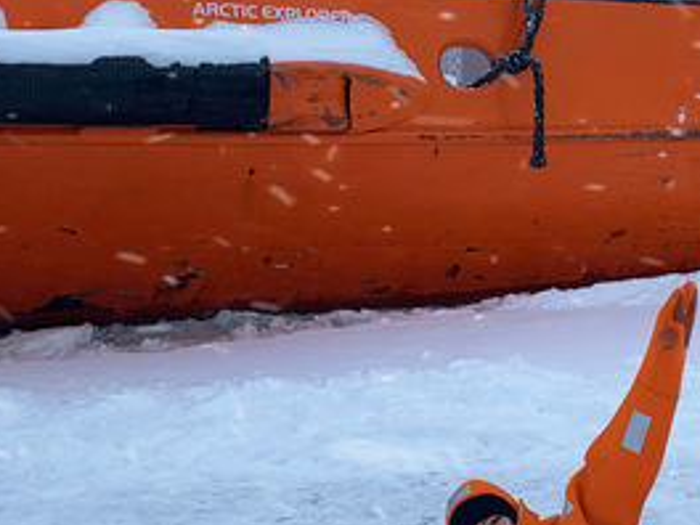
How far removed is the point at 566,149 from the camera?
566cm

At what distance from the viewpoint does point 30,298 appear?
208 inches

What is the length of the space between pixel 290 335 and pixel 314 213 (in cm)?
53

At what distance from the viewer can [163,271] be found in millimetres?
5298

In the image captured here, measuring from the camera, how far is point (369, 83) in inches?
206

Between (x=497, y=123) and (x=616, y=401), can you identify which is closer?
(x=616, y=401)

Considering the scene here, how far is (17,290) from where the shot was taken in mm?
5253

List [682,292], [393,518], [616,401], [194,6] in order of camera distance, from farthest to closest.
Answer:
[194,6]
[616,401]
[393,518]
[682,292]

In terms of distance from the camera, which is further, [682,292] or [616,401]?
[616,401]

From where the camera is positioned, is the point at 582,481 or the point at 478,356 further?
the point at 478,356

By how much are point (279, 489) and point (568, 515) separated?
1450 mm

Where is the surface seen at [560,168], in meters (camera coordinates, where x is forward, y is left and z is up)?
(5.66, -0.97, 0.43)

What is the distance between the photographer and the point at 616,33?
5.77 meters

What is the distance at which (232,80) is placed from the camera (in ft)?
16.2

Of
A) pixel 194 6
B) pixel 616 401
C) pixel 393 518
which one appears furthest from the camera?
pixel 194 6

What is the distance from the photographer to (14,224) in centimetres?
504

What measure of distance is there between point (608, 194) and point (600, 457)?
368cm

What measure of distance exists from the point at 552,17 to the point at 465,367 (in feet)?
6.20

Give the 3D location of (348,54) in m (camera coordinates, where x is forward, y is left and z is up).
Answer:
(5.20, 0.00, 0.87)

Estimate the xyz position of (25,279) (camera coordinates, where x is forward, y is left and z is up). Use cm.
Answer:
(522, 130, -7)

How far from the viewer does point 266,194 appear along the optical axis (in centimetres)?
520

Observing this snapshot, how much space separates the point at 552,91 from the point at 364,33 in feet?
3.10

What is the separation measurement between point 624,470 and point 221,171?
314cm
